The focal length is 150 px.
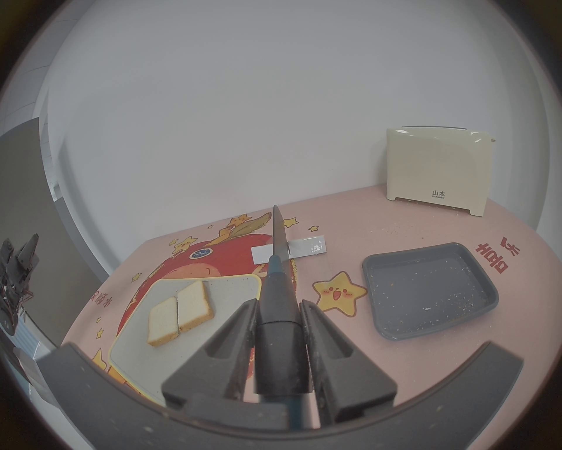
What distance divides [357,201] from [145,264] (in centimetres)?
60.8

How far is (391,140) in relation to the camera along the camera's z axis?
239mm

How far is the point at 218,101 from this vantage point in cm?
30.9

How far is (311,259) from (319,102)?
0.365 meters

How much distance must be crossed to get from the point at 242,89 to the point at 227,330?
0.460 m

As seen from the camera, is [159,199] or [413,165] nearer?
[413,165]

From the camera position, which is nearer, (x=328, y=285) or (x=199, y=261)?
(x=328, y=285)

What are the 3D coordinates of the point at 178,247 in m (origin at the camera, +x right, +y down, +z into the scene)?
(-0.296, 0.061, 0.385)

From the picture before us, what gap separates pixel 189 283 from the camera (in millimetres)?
234

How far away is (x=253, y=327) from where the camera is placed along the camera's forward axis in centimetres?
6.7

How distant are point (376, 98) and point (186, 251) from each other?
0.635 metres

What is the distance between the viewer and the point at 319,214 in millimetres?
336

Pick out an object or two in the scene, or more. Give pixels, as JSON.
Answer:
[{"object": "grey tray", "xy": [429, 287]}]

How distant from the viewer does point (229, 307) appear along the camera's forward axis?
0.582 feet

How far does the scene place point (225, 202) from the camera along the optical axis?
1.454ft

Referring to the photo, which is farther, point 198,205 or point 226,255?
point 198,205

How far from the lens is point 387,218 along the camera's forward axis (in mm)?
254

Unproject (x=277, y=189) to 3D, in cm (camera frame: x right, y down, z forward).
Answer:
(-0.9, -10.0, 42.1)
